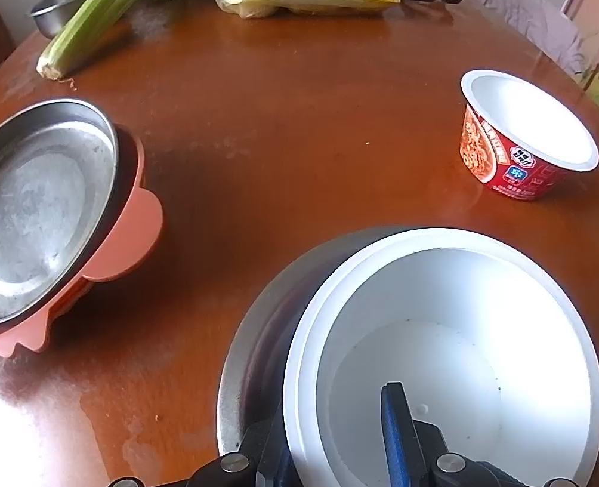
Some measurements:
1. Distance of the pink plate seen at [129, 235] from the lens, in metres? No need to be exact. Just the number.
0.15
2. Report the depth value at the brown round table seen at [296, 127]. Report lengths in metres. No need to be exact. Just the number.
0.25
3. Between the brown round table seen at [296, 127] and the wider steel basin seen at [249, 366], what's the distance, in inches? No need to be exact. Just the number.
7
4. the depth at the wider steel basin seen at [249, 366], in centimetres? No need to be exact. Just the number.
11
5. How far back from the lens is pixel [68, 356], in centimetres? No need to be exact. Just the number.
15
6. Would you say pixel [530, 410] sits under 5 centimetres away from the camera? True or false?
False
